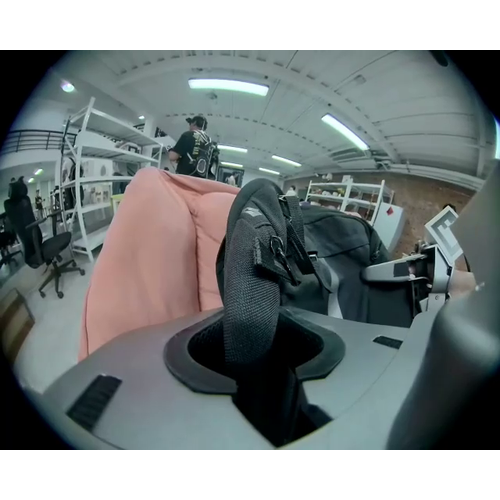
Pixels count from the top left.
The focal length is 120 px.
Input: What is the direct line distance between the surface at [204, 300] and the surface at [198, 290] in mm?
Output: 22 mm
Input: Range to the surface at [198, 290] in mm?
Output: 214 mm
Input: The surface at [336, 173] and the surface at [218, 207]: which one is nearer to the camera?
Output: the surface at [218, 207]
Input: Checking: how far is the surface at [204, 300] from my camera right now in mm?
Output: 211 mm
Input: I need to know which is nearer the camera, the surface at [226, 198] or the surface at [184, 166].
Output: the surface at [226, 198]
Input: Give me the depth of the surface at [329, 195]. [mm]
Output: 3383 mm
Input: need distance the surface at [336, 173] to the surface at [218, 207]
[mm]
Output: 5295 mm
